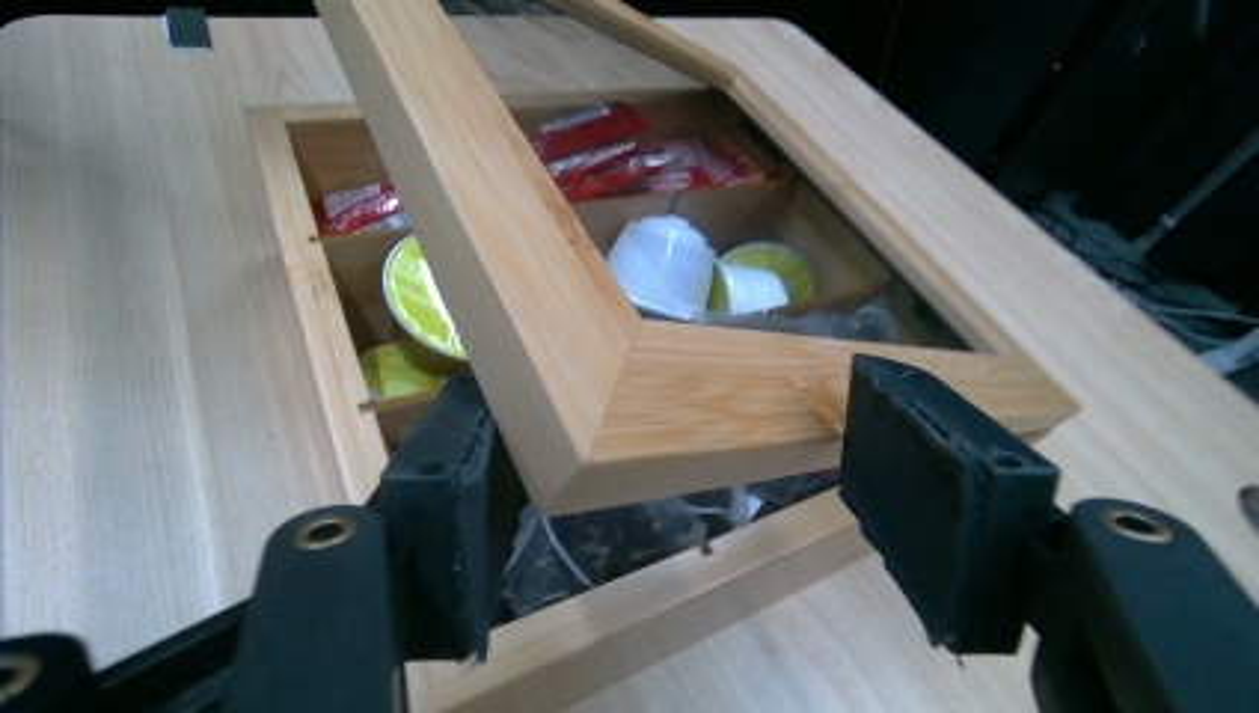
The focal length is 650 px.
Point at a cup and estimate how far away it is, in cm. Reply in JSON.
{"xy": [663, 259], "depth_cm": 24.6}
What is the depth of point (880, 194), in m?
0.459
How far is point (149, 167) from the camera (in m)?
0.314
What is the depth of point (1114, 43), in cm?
129.6
